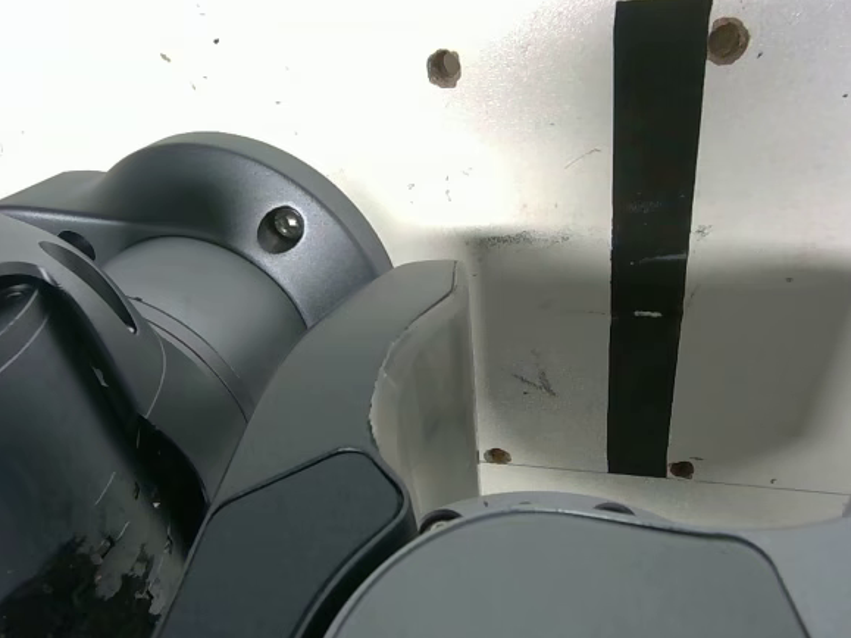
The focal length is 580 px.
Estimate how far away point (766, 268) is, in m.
0.15
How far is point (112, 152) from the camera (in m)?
0.17
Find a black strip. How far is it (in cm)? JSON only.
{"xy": [653, 231], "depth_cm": 15.2}
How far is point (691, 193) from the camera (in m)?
0.14
